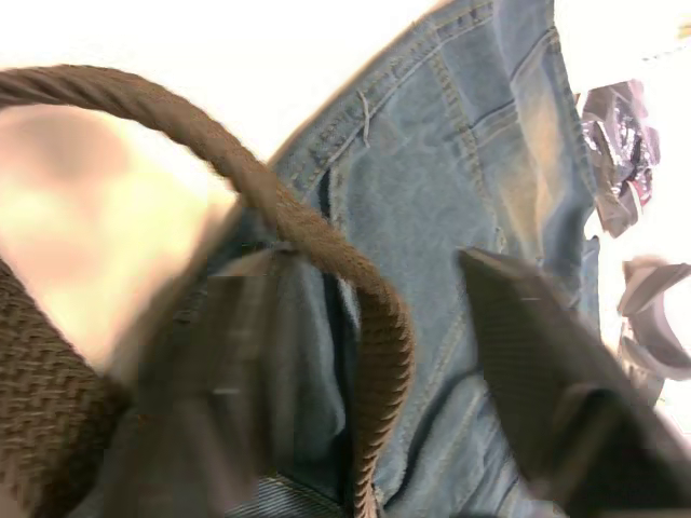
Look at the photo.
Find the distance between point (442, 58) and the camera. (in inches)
9.2in
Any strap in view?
yep
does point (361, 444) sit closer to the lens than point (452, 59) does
yep
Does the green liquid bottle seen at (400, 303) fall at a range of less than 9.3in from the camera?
I can't see the green liquid bottle here.
